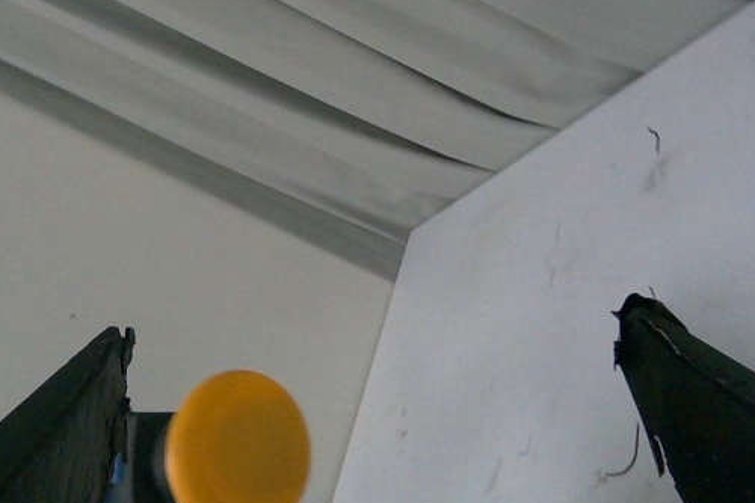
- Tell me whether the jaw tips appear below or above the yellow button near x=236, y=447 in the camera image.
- Above.
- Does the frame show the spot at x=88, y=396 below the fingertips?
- Yes.
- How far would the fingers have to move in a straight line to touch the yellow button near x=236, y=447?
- About 57 millimeters.
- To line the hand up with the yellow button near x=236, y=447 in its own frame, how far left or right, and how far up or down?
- Left: 23 millimeters; down: 50 millimeters.
